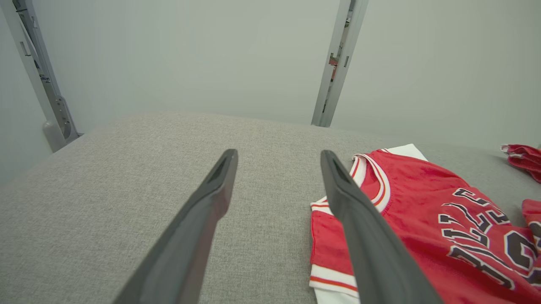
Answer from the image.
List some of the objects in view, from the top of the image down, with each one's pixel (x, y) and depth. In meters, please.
1. white board: [110, 61]; 0.688 m
2. white board: [464, 72]; 0.688 m
3. red sports jersey: [470, 251]; 0.187 m

